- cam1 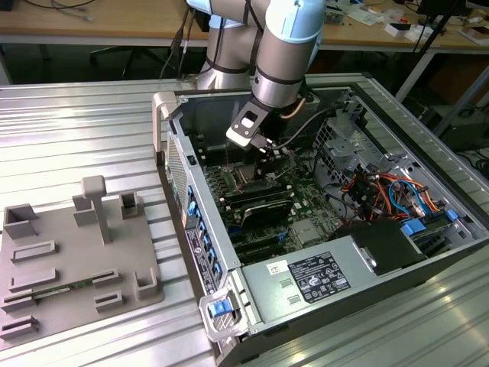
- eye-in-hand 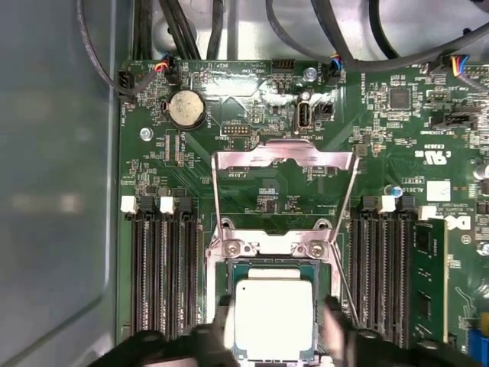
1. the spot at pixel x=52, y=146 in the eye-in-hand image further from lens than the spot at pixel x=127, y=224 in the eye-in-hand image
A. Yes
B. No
B
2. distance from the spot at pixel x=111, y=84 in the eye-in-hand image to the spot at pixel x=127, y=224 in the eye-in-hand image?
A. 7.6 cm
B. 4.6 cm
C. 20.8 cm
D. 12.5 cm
A
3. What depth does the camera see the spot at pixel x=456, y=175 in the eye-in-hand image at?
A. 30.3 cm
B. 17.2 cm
B
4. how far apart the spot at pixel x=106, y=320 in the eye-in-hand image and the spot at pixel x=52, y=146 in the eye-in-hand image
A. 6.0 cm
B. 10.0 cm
B
